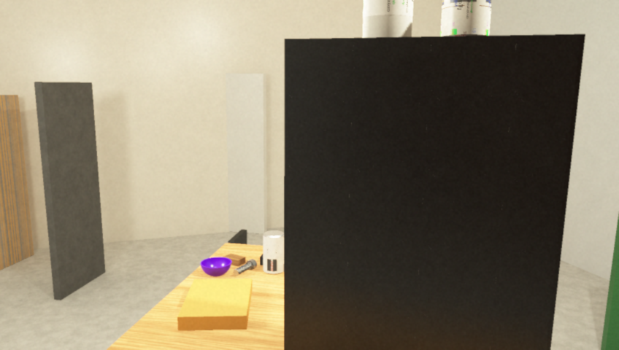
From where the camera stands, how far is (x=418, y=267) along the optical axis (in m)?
0.87

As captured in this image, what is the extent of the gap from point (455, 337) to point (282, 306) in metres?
0.51

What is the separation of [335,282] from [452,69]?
0.44m

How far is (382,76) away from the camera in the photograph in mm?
827

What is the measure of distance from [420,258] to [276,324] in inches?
18.21

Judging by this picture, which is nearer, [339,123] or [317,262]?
[339,123]

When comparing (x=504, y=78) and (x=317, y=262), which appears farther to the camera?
(x=317, y=262)

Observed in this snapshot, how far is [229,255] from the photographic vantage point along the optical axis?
157.3cm

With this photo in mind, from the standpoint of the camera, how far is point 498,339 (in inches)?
33.46

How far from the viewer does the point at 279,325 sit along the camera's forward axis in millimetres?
1162

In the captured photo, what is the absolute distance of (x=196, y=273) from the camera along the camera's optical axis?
1.48 metres

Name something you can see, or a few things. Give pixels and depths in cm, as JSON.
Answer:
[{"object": "block", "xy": [236, 259], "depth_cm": 153.5}, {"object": "bowl", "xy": [216, 263], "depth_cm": 150.5}, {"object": "can", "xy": [273, 252], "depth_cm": 145.4}, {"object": "box", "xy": [216, 305], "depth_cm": 118.6}]

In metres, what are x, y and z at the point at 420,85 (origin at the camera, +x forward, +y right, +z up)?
(0.812, 0.186, 0.149)

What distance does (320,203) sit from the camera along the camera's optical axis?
89.8 cm

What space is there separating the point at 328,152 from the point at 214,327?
538mm

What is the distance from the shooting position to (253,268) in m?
1.50

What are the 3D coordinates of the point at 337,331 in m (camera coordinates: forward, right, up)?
(0.933, 0.054, -0.301)
